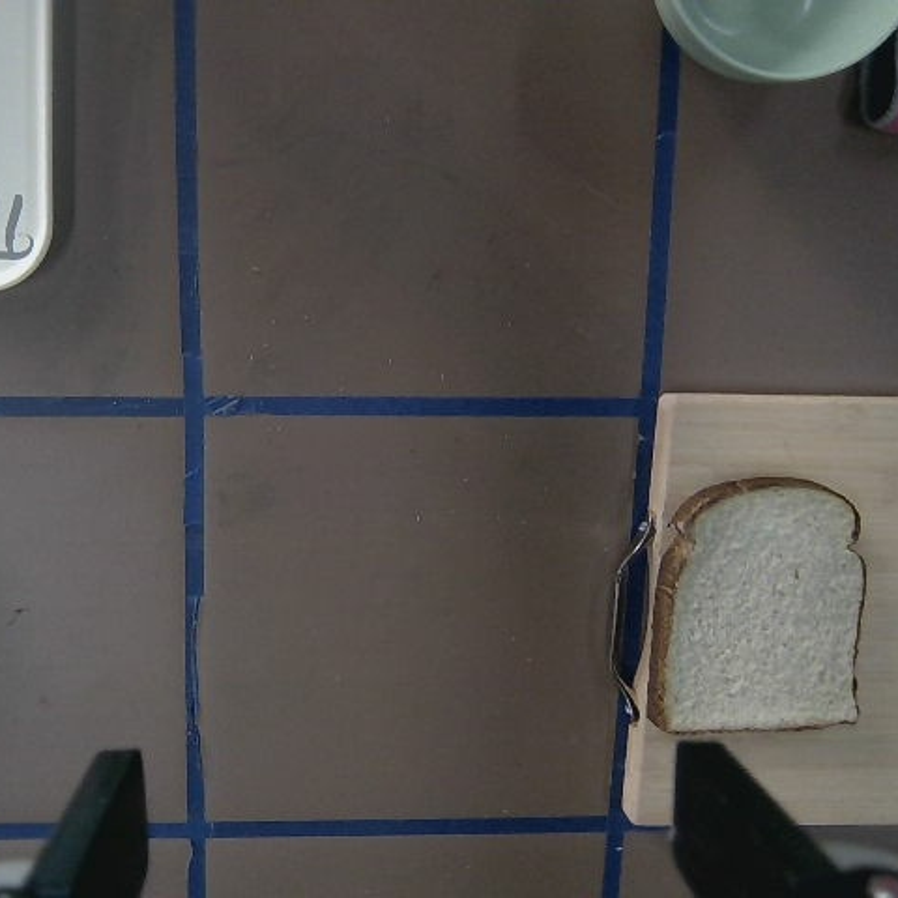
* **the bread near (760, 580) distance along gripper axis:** 28.2 cm
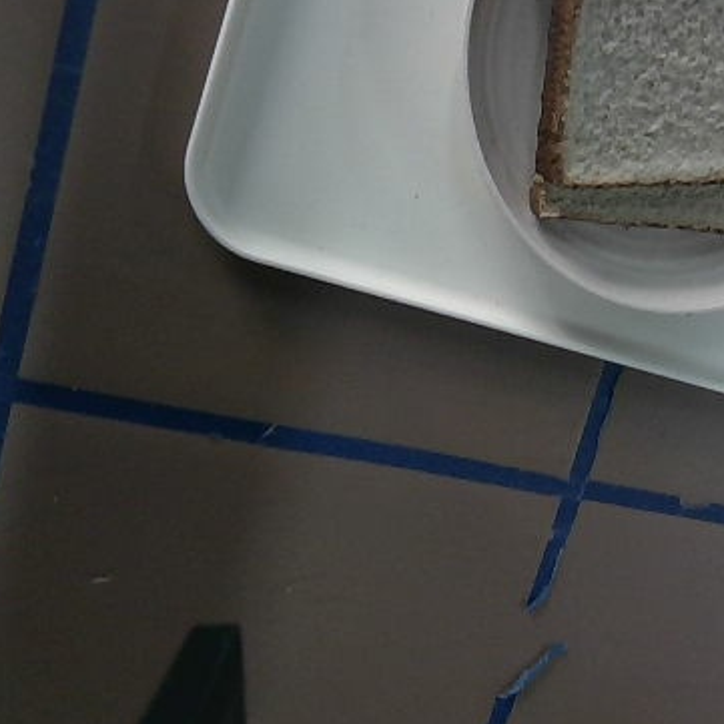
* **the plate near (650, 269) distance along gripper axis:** 24.0 cm
